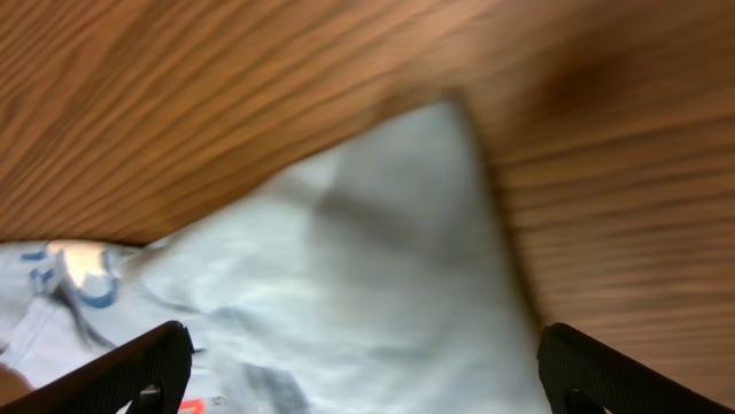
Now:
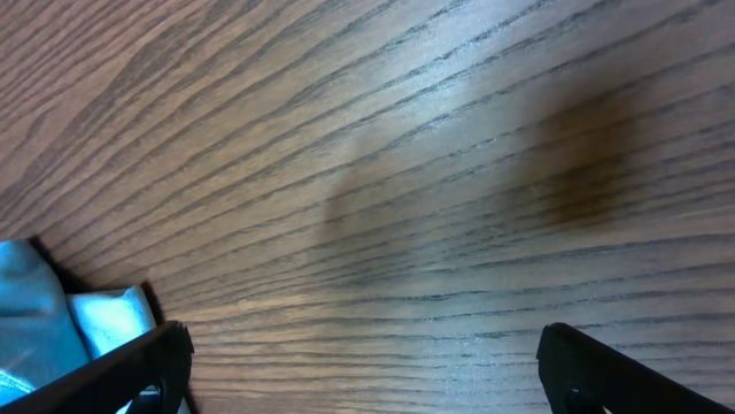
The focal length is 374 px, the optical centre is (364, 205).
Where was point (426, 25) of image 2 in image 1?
out of view
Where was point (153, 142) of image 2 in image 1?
[191, 65]
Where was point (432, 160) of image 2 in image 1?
[472, 59]
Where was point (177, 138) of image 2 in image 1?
[215, 59]
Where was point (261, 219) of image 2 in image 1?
[302, 134]
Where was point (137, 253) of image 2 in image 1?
[180, 181]
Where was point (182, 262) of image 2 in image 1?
[225, 186]
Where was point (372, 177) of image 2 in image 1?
[413, 82]
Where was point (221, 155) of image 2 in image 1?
[260, 73]
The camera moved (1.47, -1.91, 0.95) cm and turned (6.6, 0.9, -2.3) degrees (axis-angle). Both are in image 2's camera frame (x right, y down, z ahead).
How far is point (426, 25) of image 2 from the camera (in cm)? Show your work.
In image 1: out of view, so can't triangulate
Depth ~ 11.5 cm
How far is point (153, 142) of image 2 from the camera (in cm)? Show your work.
In image 1: (191, 65)
Lens distortion: small
Corrected for the turn = (191, 65) rotated by (-6.6, -0.9, 2.3) degrees = (195, 105)
Shift in x = 195 - 153 = 42 px
Pixels from centre = 195 - 364 = -169 px
Depth = (focal length * move right - pixels from centre * move ahead) / shift = (374 * 1.47 - (-169) * 0.95) / 42 = (549.78 - (-160.55)) / 42 = 710.33 / 42 = 16.9 cm
